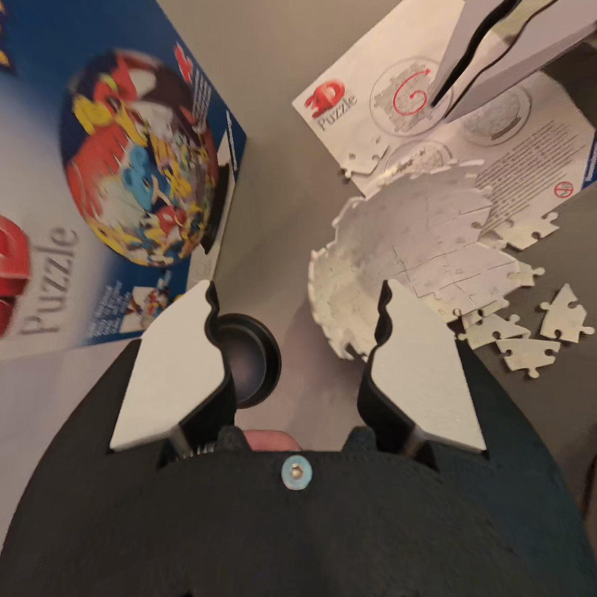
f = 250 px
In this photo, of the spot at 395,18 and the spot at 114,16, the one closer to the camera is the spot at 114,16.
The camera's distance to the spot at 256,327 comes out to 23.3 centimeters.
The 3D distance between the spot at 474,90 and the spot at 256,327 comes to 22.5 centimeters.
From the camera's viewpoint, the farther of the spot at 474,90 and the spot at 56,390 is the spot at 56,390.
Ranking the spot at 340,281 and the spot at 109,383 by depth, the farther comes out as the spot at 340,281.
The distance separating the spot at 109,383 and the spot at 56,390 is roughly 33.4 centimeters.
